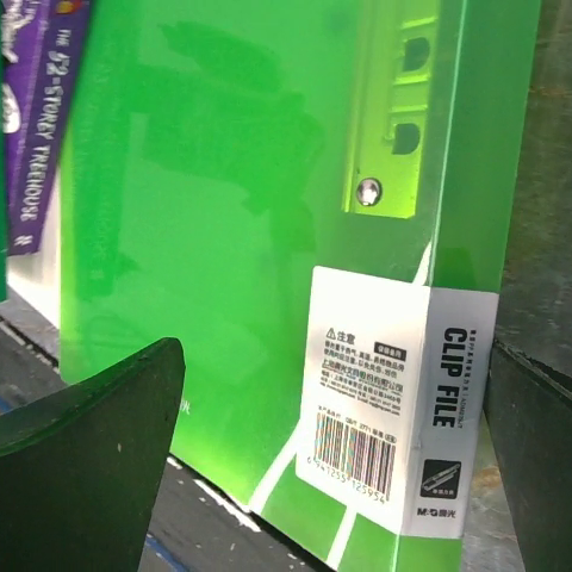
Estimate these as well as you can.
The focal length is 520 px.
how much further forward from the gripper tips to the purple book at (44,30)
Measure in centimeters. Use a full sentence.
Moving straight along its axis, the tool tip reaches the level of the purple book at (44,30) after 15.9 centimeters.
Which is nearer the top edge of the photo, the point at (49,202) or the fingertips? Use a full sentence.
The point at (49,202) is closer to the top edge than the fingertips.
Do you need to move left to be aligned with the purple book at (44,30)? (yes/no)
Yes
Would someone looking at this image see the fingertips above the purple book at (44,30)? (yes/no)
No.
